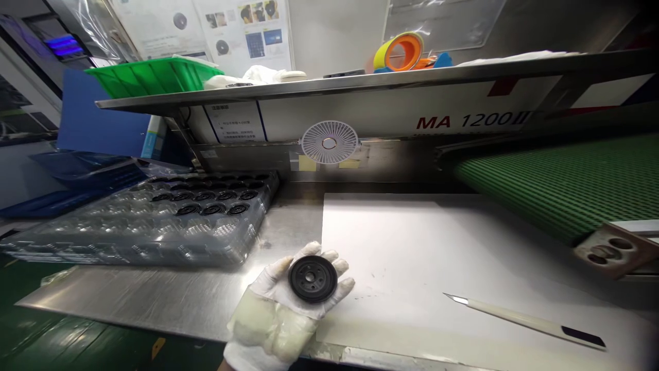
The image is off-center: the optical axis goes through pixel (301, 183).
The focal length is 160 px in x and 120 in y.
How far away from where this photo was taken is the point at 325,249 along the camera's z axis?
0.366m

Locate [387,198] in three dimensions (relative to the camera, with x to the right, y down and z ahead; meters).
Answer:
(0.290, 0.067, 0.546)

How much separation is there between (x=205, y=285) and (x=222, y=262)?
0.053 m

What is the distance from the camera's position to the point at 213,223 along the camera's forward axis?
0.401 metres

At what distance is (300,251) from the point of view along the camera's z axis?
24.2cm

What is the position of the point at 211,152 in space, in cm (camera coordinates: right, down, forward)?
(-36.8, -16.7, 66.3)

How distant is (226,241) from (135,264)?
0.846 ft

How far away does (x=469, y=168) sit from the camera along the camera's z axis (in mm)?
342

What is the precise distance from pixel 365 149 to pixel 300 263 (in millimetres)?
505

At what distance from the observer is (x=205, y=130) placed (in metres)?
0.666

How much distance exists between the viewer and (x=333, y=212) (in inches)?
19.44

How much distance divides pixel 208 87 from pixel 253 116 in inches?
9.58

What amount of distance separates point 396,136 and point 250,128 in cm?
55.8

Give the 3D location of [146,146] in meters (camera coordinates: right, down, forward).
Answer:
(-0.516, -0.160, 0.536)

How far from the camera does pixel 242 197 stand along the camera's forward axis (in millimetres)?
503

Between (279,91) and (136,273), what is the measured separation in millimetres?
593

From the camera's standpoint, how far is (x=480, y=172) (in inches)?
12.68

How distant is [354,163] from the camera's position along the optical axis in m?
0.600
